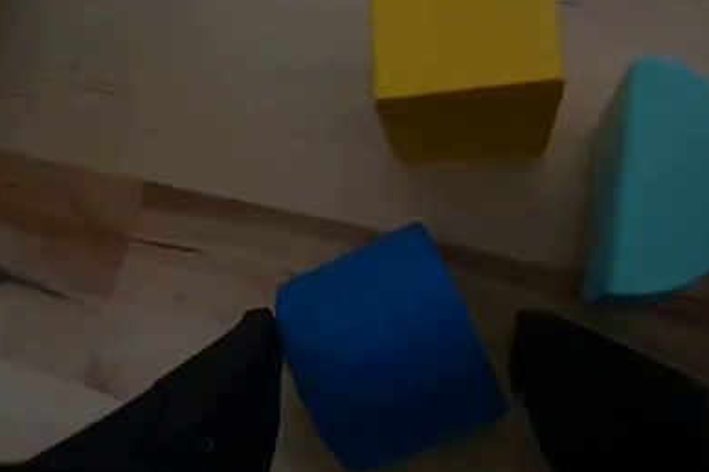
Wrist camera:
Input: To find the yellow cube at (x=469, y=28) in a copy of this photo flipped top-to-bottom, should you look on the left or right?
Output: Right
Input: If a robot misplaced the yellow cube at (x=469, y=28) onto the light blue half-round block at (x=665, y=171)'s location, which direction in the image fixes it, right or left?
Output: Left
